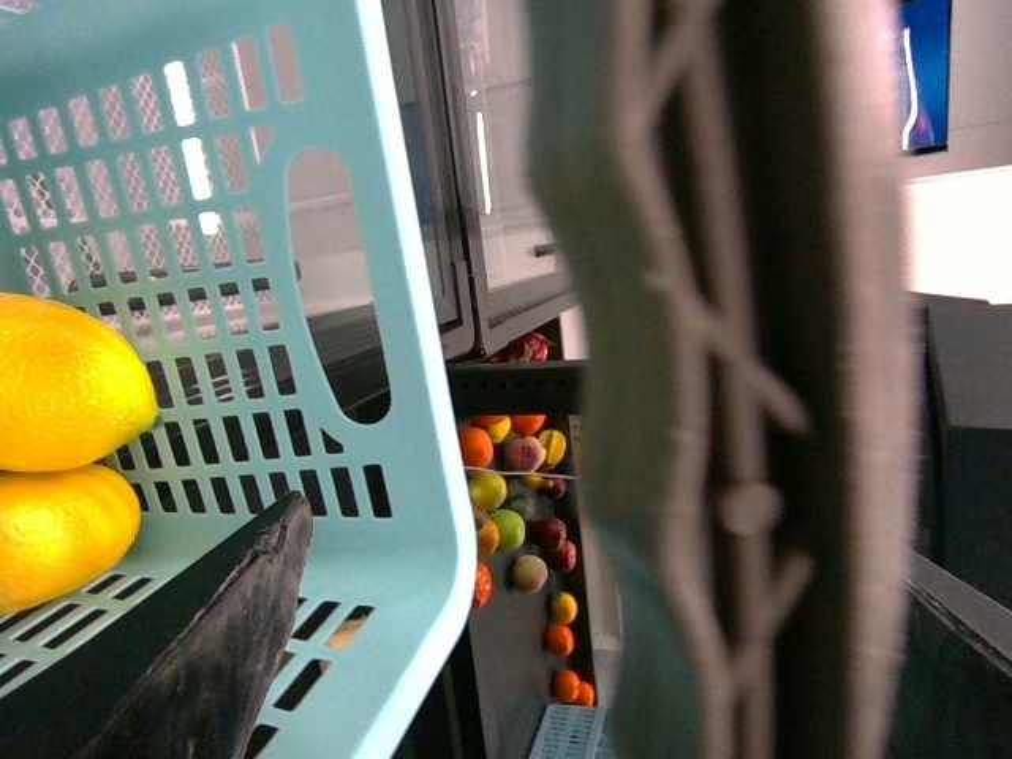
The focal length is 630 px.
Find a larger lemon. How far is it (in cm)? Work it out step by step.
Position in the image: (75, 383)
Endpoints: (79, 312), (79, 465)
Span in pixels = 465 - 312 = 153 px
True span ≈ 6.0 cm
Distance = focal length * true span / span in pixels = 630 * 6.0 / 153 = 24.7 cm
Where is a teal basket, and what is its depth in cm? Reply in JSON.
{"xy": [169, 252], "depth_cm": 25.1}
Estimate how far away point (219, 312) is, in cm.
25.7
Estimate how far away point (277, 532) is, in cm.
8.6
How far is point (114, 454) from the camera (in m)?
0.28
